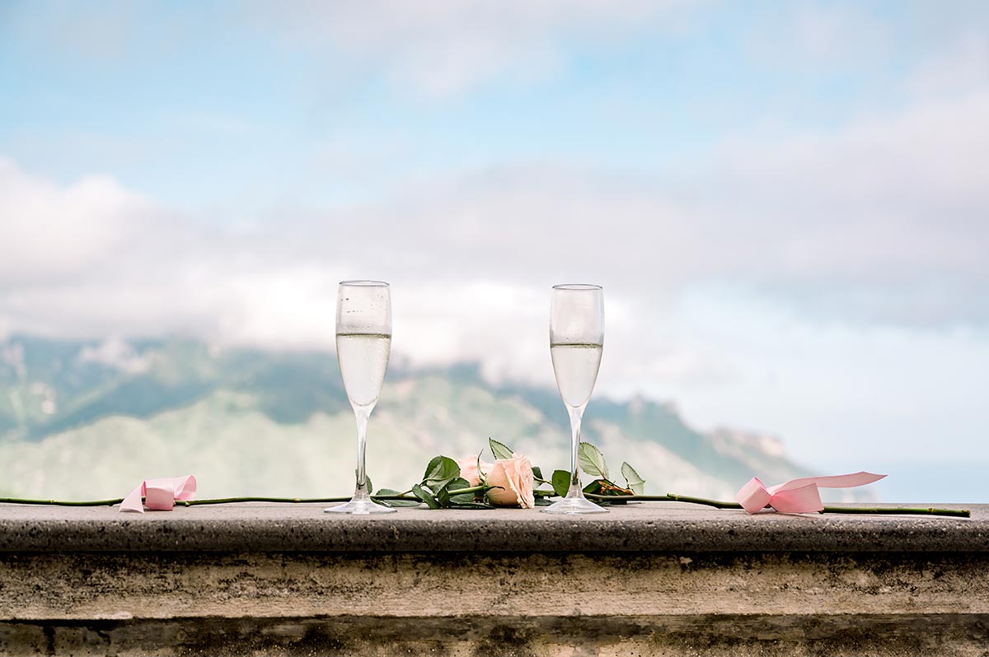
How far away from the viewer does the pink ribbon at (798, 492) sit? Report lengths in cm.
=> I'd say 148.5 cm.
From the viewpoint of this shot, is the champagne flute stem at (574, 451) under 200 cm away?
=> Yes.
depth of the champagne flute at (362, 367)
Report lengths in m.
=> 1.414 m, roughly.
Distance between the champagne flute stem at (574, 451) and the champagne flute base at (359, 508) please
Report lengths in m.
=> Looks like 0.223 m.
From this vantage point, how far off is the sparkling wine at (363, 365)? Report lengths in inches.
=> Around 55.7 in.
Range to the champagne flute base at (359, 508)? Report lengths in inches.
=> Around 56.7 in.
